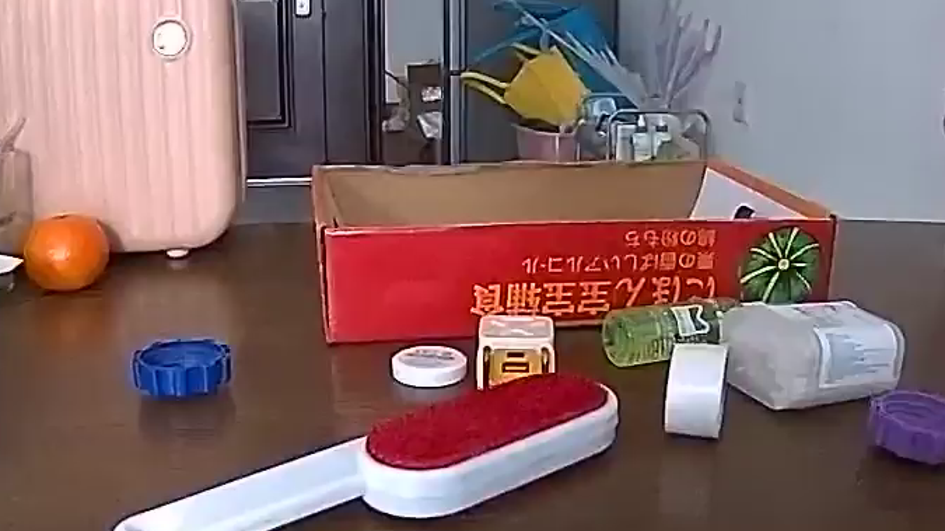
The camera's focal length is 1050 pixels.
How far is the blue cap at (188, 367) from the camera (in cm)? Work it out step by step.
Real size: about 5.4 cm
Edge pixels: (132, 367), (231, 367)
Size in pixels = 231 - 132 = 99 px
Depth = focal length * real size / size in pixels = 1050 * 5.4 / 99 = 57.3 cm
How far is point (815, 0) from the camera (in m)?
1.762
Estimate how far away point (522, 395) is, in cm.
47.2
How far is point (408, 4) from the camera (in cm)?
483.0
